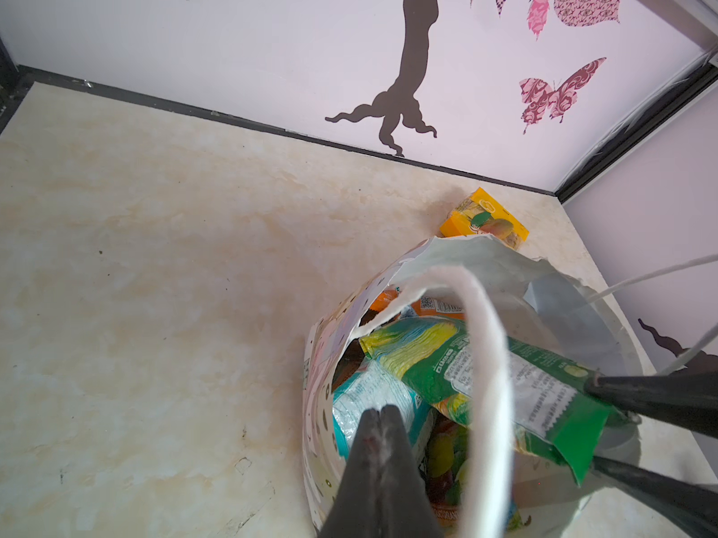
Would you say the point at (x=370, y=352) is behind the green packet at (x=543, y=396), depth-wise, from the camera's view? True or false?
True.
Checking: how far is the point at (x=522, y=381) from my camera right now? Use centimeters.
It's about 15.3 centimeters away.
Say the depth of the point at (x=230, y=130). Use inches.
Roughly 20.4 inches.
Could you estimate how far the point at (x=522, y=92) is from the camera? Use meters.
Maybe 0.609 meters.
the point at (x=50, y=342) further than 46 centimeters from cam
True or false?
False.
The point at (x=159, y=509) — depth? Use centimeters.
28.5 centimeters or so.
